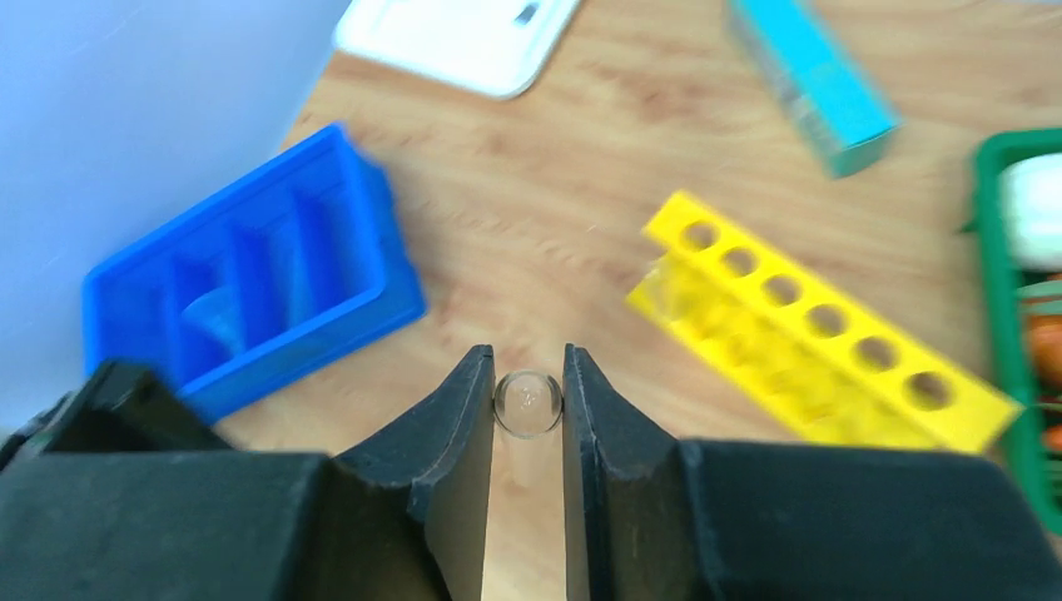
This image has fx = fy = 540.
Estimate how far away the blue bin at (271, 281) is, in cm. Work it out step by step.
Real size ≈ 20.8 cm
Edge pixels: (199, 203), (290, 381)
Apparent size = √((290 - 199)² + (381 - 203)²) = 200 px
Depth = focal length · real size / apparent size = 540 · 20.8 / 200 = 56.2 cm
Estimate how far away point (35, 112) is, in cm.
50.5
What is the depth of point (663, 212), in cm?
38.2
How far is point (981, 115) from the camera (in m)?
0.415
